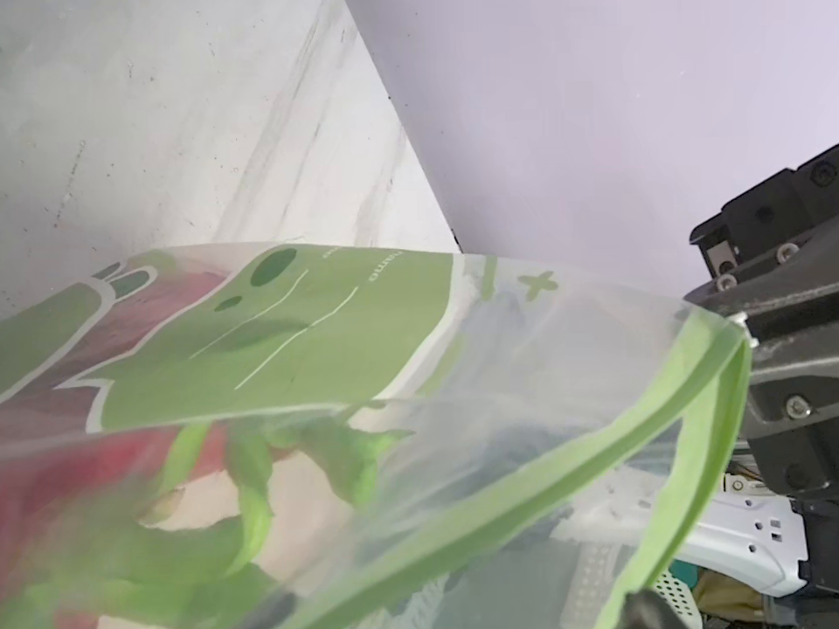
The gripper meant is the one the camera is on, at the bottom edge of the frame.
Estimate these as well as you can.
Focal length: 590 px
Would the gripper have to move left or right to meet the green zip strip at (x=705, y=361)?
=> right
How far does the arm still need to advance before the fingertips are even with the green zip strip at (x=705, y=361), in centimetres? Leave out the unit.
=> 4.9
